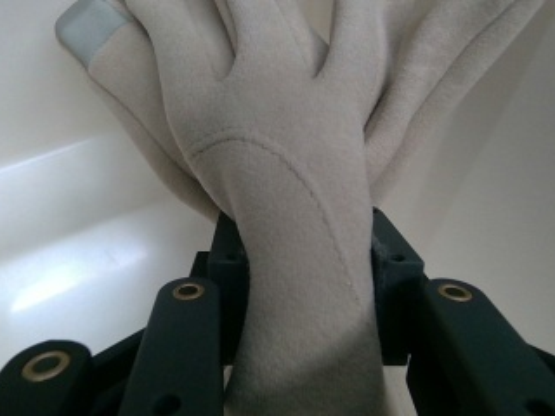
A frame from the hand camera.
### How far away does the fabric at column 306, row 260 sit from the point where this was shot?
About 3.1 in.

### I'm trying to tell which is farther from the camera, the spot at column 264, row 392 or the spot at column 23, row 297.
The spot at column 23, row 297.

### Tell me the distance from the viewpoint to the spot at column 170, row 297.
About 2.7 in.

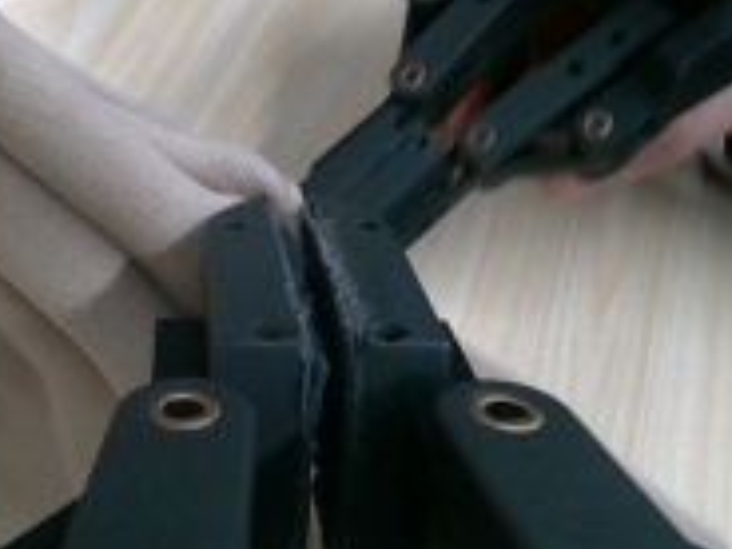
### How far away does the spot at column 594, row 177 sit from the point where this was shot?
About 7.4 in.

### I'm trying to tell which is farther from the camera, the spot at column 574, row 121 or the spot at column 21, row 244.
The spot at column 574, row 121.

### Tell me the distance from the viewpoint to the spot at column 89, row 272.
About 4.4 in.

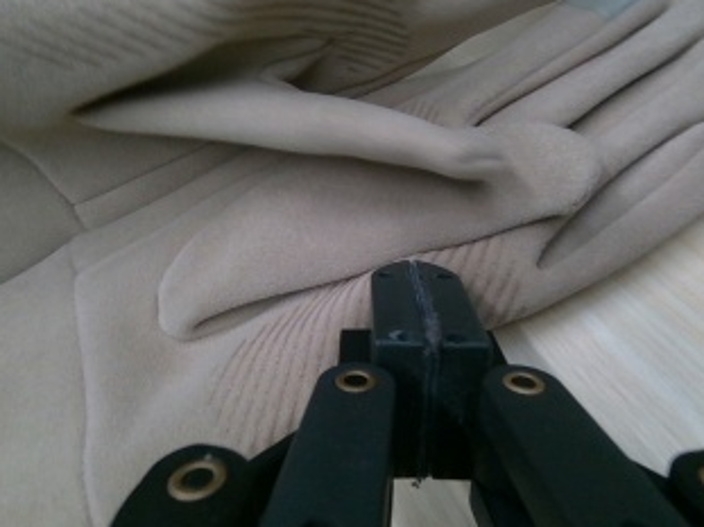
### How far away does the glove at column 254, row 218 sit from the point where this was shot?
About 4.4 in.

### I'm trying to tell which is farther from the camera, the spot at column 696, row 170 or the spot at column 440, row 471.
The spot at column 696, row 170.

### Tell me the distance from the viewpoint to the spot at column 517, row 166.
About 3.9 in.

